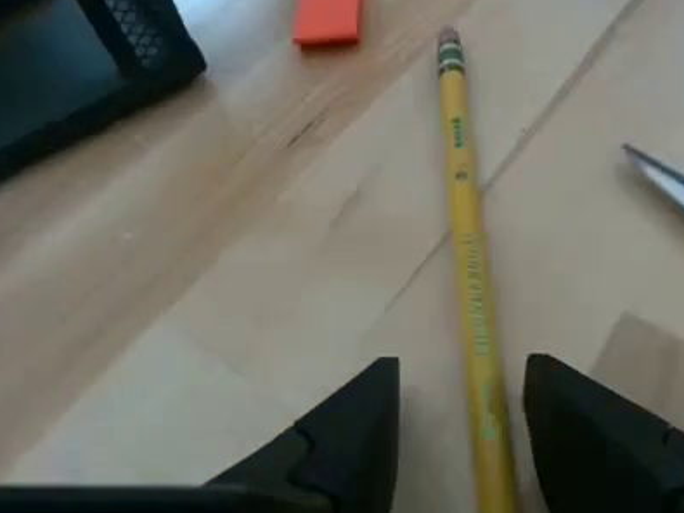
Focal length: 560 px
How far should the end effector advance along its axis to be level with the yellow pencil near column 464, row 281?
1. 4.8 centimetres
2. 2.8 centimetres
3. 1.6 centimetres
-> 3
